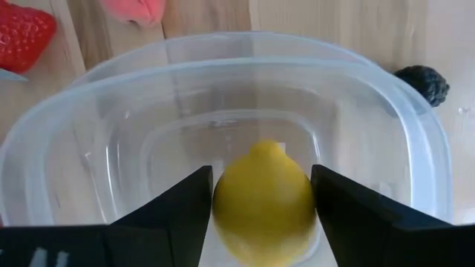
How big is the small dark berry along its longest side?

0.023 metres

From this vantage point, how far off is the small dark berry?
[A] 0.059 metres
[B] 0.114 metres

[B]

